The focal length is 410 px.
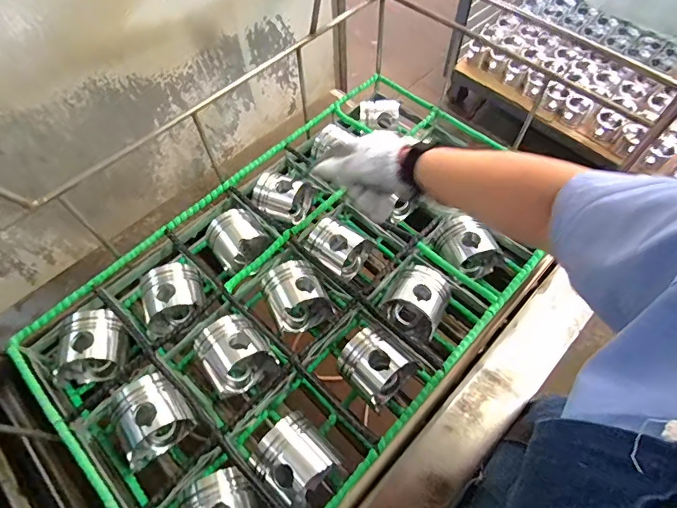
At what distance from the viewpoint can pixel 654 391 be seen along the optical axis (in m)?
0.214

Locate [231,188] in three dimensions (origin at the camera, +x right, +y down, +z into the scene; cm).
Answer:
(-18.4, -11.3, 71.2)

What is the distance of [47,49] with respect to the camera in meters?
0.876

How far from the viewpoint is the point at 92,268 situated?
748 millimetres

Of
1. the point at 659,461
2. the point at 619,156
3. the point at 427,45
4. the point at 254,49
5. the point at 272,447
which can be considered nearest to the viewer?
the point at 659,461

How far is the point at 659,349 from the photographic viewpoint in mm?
219

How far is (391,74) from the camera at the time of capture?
7.056 ft

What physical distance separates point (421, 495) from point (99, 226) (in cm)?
114.7

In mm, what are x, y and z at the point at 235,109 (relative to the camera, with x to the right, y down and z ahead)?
(-346, -488, 1389)

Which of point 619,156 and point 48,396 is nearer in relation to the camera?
point 48,396

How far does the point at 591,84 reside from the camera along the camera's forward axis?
5.371 feet

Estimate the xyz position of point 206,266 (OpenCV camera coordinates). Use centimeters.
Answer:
(-24.6, 2.2, 77.4)

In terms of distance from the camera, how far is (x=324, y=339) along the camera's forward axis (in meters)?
0.612

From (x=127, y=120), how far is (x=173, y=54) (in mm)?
214

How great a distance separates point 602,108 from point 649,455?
1.710 m

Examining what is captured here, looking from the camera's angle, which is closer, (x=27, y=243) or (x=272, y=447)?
(x=272, y=447)

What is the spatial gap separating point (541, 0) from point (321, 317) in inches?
80.78

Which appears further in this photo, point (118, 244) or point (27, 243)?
point (27, 243)

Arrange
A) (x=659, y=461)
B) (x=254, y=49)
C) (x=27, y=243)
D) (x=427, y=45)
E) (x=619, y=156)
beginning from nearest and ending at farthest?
(x=659, y=461) → (x=27, y=243) → (x=254, y=49) → (x=619, y=156) → (x=427, y=45)

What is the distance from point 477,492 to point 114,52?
1.141 meters

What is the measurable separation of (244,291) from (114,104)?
2.407 ft

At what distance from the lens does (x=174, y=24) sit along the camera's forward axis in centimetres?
105.5

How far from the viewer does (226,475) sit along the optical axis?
0.523 m
